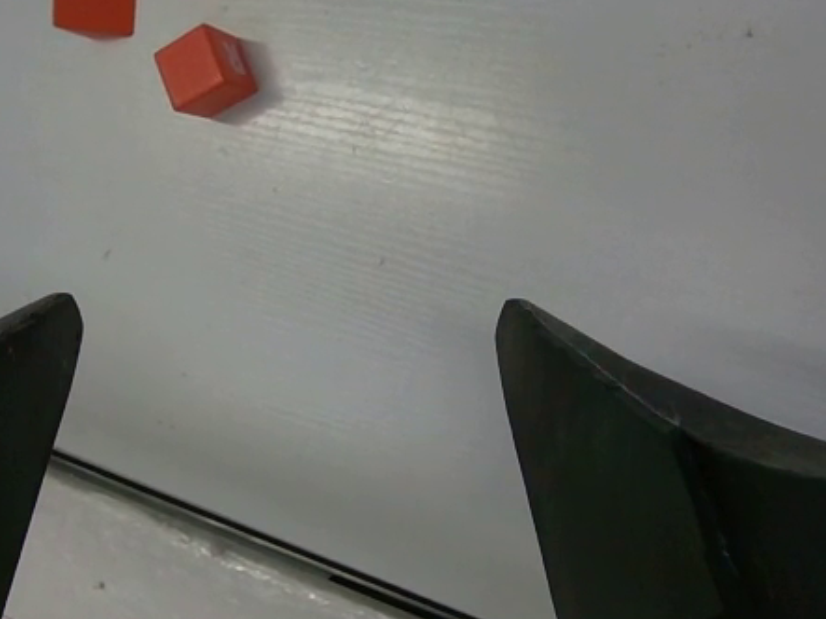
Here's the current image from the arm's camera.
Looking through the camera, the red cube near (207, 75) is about 31 cm away.
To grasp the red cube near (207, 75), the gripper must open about 4 cm.
